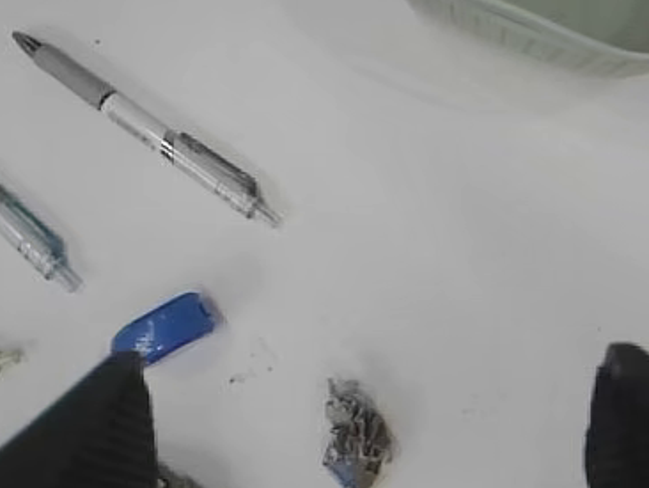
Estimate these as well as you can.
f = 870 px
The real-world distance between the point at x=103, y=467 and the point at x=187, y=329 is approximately 0.268 m.
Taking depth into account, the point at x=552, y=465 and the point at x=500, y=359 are 0.049 m apart.
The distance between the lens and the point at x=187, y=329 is 0.366 m.
